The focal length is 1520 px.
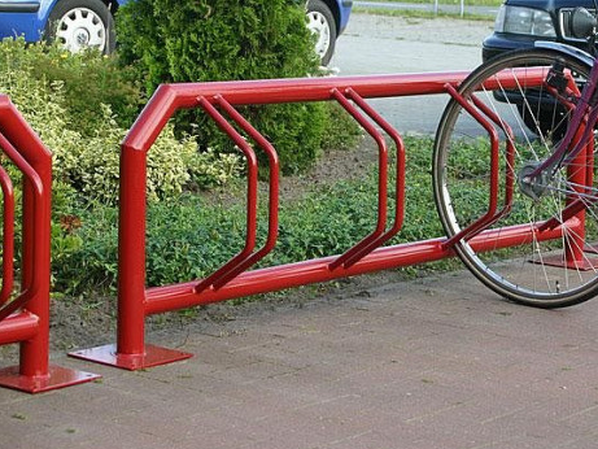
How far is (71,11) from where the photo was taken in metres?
12.3

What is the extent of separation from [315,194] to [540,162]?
7.38 ft

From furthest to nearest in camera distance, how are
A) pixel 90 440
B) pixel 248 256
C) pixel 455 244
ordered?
1. pixel 455 244
2. pixel 248 256
3. pixel 90 440

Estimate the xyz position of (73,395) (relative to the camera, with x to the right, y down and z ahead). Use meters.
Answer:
(-0.72, 0.55, 4.88)

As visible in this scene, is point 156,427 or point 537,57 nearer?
point 156,427

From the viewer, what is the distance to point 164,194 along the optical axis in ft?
25.6

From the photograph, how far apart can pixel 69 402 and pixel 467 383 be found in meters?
1.33

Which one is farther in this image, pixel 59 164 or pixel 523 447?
pixel 59 164

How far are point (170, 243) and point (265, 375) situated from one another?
1459 mm

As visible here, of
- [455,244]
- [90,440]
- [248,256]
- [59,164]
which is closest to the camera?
[90,440]

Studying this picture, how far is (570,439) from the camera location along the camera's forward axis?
454cm

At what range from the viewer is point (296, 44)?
8554 millimetres

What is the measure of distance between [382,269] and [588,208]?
0.93 meters

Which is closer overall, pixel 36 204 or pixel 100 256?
pixel 36 204

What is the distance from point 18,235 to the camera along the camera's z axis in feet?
19.0

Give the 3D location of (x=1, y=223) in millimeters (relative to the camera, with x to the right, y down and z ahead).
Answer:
(-1130, -2, 5781)

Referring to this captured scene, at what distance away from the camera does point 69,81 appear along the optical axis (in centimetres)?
855

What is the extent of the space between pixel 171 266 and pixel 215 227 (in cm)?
67

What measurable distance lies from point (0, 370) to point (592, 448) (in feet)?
6.43

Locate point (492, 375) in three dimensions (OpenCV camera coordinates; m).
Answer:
(0.66, 0.52, 5.21)

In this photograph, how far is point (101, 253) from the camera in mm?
6235

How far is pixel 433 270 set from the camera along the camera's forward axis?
690cm

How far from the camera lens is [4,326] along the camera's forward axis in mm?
4795
